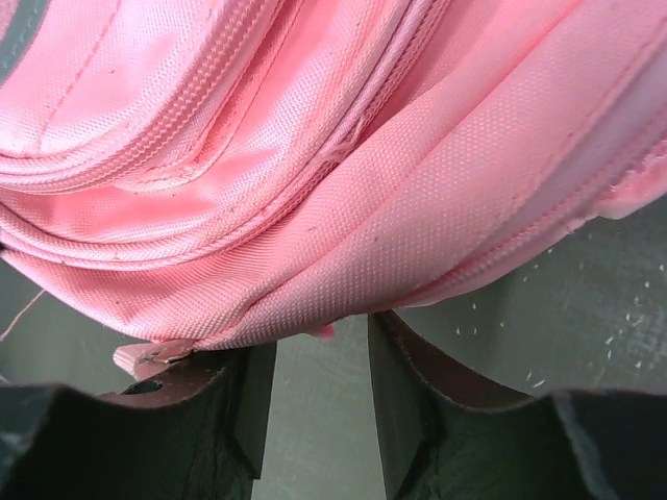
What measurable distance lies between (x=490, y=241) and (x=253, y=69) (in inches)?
2.50

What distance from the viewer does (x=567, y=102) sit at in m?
0.07

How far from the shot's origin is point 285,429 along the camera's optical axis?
0.22m

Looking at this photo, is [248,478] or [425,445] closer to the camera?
[425,445]

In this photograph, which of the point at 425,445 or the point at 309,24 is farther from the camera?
the point at 309,24

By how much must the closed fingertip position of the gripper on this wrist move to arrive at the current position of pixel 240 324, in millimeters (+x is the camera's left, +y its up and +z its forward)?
(16, 5, -63)

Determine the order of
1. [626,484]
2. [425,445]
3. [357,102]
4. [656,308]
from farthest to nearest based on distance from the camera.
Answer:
[656,308] > [357,102] > [425,445] > [626,484]

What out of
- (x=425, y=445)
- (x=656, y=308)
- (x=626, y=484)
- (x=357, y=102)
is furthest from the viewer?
(x=656, y=308)

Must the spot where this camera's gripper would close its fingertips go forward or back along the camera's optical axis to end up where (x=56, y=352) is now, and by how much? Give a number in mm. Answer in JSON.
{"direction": "forward", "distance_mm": 175}

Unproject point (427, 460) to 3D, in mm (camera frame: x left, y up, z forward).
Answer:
(-15, -32, 63)

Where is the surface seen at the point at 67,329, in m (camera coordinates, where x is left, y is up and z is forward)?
(0.208, -0.060, 0.316)

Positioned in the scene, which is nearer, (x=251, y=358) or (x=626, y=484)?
(x=626, y=484)

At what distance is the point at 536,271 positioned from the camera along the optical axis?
156 millimetres

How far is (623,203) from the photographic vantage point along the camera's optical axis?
0.09 metres

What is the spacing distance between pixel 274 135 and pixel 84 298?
0.06m

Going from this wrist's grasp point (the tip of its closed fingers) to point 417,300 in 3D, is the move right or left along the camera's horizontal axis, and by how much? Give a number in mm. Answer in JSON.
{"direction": "right", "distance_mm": 22}

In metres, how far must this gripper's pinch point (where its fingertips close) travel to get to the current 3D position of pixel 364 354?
0.05

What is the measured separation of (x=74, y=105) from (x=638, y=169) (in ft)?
0.41

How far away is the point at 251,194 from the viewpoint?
9.1 cm

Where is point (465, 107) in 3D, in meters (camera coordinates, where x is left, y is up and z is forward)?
(-0.025, 0.028, 0.077)

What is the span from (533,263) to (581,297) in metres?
0.02

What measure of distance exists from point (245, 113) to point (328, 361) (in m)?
0.14

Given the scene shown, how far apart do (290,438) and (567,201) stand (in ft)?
0.62

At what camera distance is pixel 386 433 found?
0.340 feet

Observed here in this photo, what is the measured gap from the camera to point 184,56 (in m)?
0.08

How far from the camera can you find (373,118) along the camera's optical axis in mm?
87

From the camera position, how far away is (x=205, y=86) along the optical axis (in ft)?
0.28
